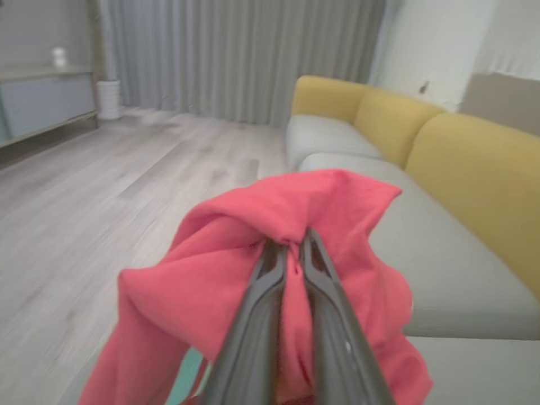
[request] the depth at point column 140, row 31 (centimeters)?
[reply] Looks like 308.1 cm.
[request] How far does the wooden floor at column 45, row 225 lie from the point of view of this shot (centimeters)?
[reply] Around 125.3 cm.
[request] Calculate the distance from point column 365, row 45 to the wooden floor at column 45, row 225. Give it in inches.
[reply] It comes to 130.2 in.
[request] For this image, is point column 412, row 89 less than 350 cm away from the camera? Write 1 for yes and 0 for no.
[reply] 1
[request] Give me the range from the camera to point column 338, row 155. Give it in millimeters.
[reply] 1474 mm.
